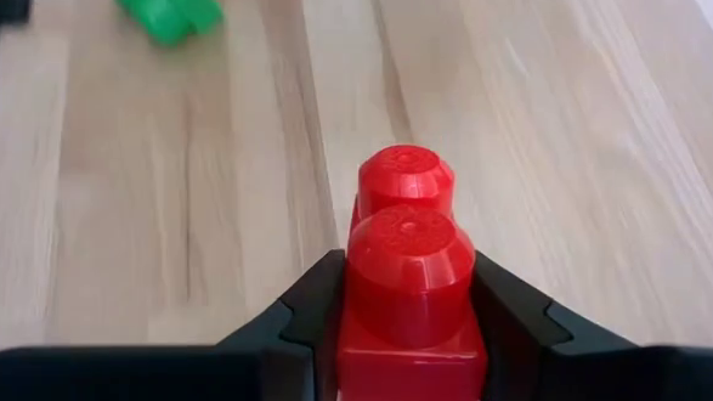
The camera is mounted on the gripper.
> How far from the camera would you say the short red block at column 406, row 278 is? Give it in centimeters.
7.5
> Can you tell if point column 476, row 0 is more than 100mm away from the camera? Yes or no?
yes
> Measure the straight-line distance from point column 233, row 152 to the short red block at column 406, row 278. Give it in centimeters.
16.2
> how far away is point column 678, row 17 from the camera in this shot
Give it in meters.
0.230
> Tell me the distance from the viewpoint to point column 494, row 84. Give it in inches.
8.7
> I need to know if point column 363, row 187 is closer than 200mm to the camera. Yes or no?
yes
